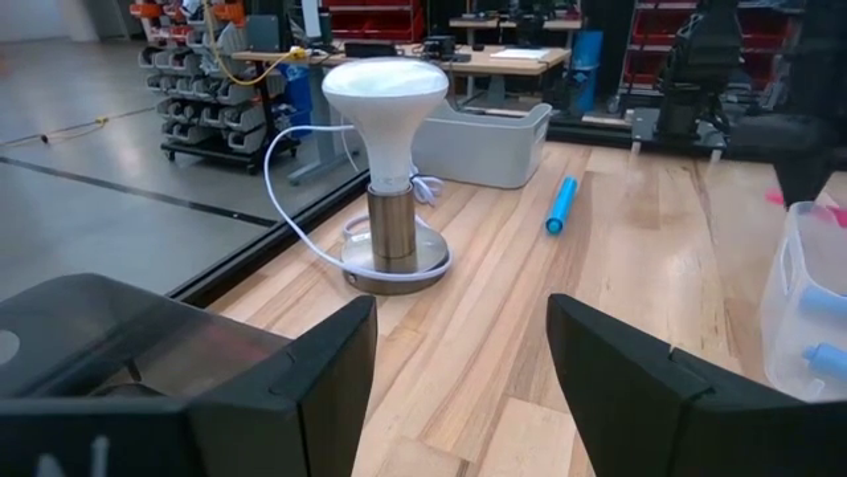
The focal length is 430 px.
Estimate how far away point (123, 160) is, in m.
3.35
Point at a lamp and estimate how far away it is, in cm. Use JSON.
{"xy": [384, 92], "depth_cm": 29.2}
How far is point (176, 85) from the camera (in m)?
3.00
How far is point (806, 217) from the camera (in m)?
0.31
